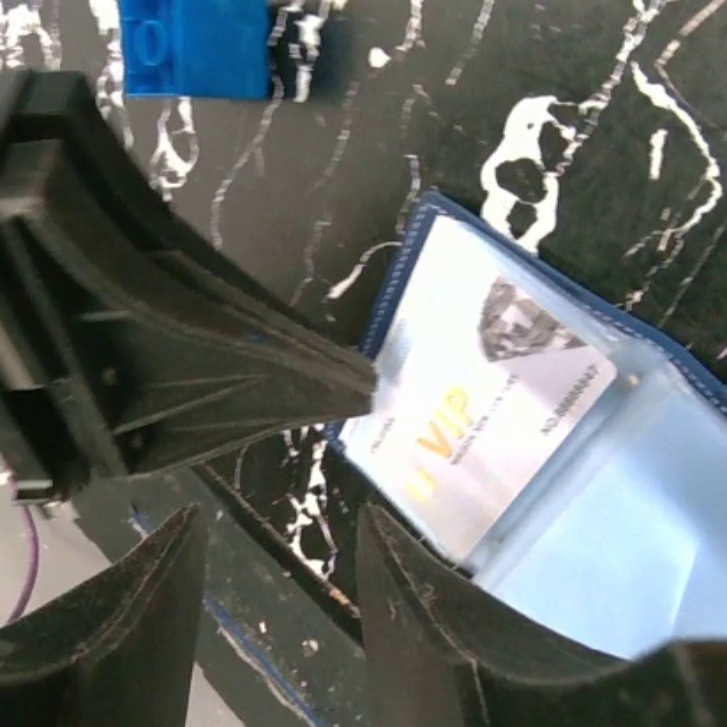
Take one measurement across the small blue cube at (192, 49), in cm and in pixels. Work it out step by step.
Actual span ≈ 4.9 cm
Edge pixels: (122, 49), (267, 49)
Span in pixels = 267 − 122 = 145 px
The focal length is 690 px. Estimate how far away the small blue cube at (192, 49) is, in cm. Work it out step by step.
Distance from the camera = focal length × actual span / span in pixels = 690 × 4.9 / 145 = 23.3 cm
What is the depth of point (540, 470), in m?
0.20
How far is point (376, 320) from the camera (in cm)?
23.6
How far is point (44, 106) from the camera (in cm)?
15.2
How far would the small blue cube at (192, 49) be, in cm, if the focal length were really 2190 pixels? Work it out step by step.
Distance from the camera = focal length × actual span / span in pixels = 2190 × 4.9 / 145 = 74.0 cm
